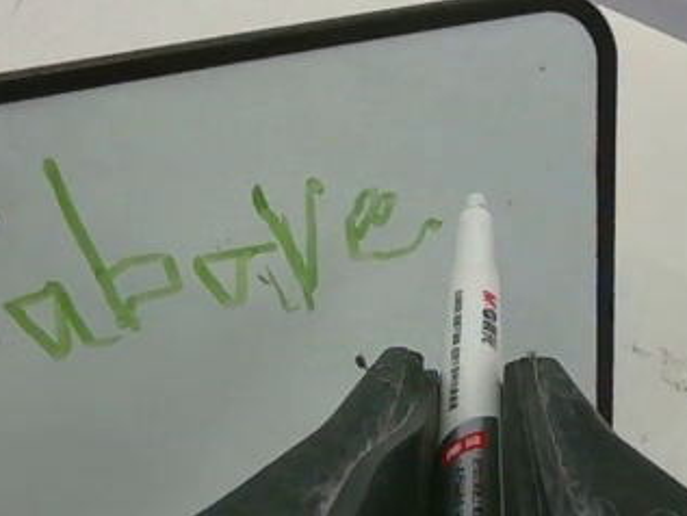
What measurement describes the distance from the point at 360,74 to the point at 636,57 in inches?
13.34

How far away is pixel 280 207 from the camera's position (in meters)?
0.229

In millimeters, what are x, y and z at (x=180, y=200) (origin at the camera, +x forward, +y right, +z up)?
(223, -36, 13)

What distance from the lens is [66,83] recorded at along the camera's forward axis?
20.7cm

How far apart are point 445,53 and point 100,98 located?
0.077 m

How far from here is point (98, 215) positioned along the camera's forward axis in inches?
8.68

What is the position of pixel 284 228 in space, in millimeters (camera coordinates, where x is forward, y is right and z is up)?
(232, -13, 7)

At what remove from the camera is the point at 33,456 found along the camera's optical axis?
9.71 inches

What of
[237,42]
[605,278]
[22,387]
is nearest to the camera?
[237,42]

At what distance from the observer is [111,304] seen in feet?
0.760

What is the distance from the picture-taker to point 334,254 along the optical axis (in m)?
0.239

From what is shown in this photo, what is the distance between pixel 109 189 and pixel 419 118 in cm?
7.2

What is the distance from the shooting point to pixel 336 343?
253mm

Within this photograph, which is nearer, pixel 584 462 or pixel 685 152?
pixel 584 462

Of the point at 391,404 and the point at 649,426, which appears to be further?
the point at 649,426

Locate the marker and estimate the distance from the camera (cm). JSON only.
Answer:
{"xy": [467, 410], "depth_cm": 12.9}

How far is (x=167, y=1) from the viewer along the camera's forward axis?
0.528m

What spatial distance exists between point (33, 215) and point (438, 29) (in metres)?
0.099
